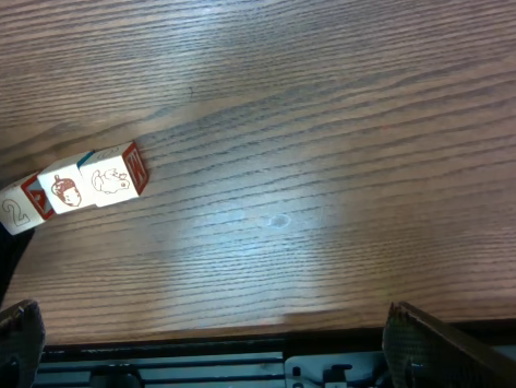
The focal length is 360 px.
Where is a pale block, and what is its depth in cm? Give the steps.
Position in the image: (20, 206)
Edge pixels: (11, 185), (32, 227)
Size in the image = sqrt((32 - 11)^2 + (227 - 185)^2) = 47 px
Real size: about 3.2 cm
Depth = focal length * real size / size in the image = 360 * 3.2 / 47 = 24.5 cm
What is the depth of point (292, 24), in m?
0.206
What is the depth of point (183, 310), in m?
0.304
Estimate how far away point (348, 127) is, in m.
0.228
